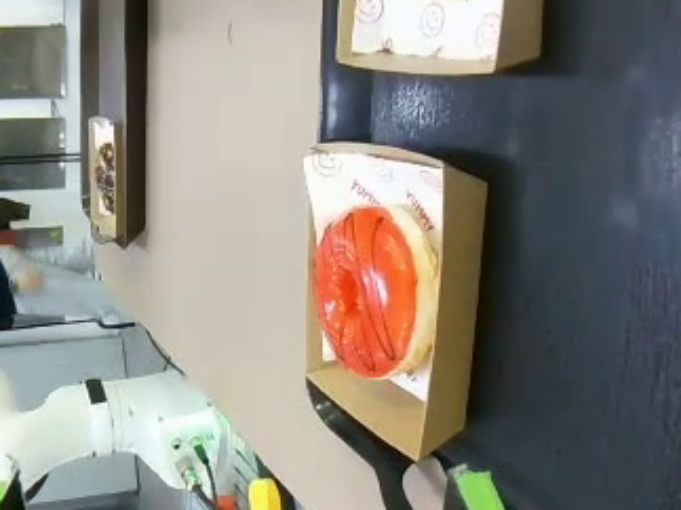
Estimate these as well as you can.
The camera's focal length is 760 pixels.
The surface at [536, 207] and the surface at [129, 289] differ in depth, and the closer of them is the surface at [536, 207].
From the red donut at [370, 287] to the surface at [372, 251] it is 2 centimeters.
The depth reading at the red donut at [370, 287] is 39 centimeters.
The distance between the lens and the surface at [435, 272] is 35 centimeters.
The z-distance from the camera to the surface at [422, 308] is 36 centimeters.
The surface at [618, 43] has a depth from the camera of 28 centimeters.
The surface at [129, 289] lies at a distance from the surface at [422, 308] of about 70 centimeters.
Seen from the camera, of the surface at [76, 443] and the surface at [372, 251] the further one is the surface at [76, 443].
